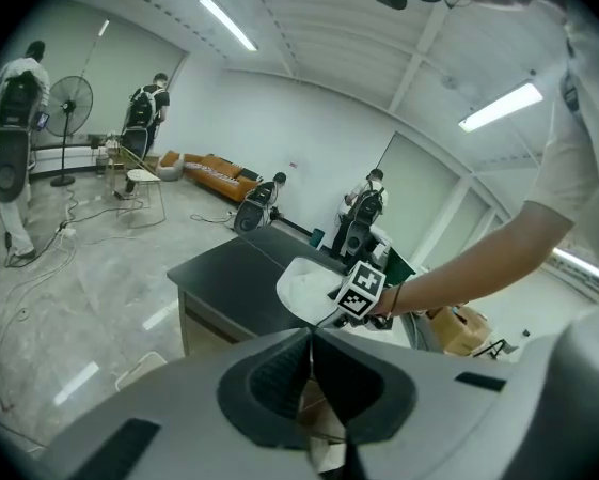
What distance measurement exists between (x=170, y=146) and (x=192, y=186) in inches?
49.02

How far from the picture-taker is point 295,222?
3259mm

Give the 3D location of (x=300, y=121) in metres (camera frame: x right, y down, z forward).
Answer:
(0.000, -2.248, 2.687)

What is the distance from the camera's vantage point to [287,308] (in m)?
0.334

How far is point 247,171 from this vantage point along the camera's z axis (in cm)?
311.2

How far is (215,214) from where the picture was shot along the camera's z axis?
2.262 m

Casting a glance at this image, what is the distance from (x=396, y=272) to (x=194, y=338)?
2.879 meters

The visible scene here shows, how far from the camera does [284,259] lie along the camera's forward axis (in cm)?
51.2

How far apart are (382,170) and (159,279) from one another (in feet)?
11.223

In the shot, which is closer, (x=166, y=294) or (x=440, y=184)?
(x=166, y=294)

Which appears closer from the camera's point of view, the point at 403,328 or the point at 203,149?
the point at 403,328

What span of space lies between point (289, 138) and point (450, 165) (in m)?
3.117

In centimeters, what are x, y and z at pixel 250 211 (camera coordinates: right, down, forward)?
(-64.2, -37.9, 206.0)

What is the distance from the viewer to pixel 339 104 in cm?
242.8

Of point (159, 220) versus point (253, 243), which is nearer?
point (253, 243)

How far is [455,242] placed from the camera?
2.518 meters

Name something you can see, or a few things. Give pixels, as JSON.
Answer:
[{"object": "sink", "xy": [298, 289]}]

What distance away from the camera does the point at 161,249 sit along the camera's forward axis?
3.979ft
